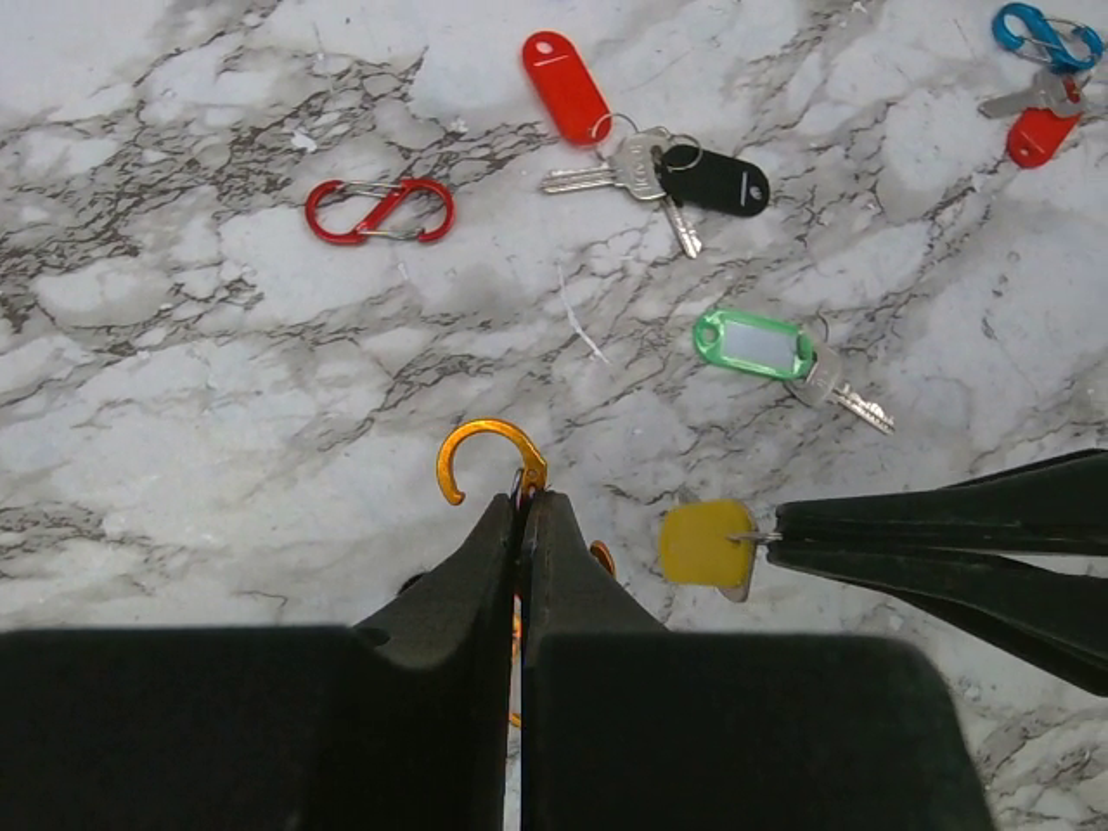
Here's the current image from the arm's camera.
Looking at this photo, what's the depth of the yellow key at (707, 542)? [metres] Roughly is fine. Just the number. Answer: 0.17
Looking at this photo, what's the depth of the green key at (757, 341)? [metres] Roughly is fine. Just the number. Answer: 0.26
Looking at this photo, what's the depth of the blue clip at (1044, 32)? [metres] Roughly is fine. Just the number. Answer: 0.31
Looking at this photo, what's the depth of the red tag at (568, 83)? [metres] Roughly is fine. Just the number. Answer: 0.26
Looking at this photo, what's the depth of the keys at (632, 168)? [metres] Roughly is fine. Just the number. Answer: 0.26
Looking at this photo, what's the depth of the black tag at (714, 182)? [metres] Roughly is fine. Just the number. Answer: 0.26
